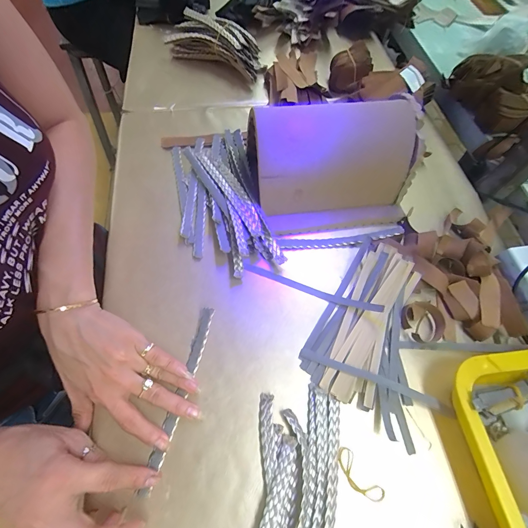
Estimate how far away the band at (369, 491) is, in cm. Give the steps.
Edges: (339, 448), (382, 500)
Real size: about 6.2 cm
Apparent size = sqrt((382 - 339)^2 + (500 - 448)^2) = 67 px
Focal length: about 290 px
Depth = focal length * real size / apparent size = 290 * 6.2 / 67 = 26.8 cm
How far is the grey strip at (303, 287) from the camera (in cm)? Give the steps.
Edges: (243, 267), (380, 311)
Real size: about 16.9 cm
Apparent size = sqrt((380 - 243)^2 + (311 - 267)^2) = 144 px
Depth = focal length * real size / apparent size = 290 * 16.9 / 144 = 34.0 cm
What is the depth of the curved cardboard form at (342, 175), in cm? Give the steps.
Edges: (247, 153), (418, 153)
Real size: about 21.4 cm
Apparent size = 418 - 247 = 171 px
Depth = focal length * real size / apparent size = 290 * 21.4 / 171 = 36.3 cm
